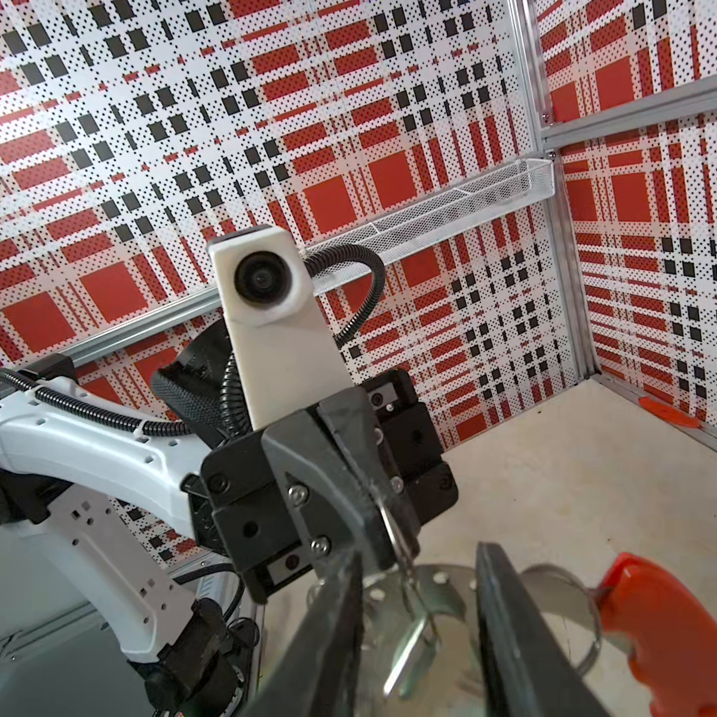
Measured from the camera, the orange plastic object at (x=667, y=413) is 70 cm away.
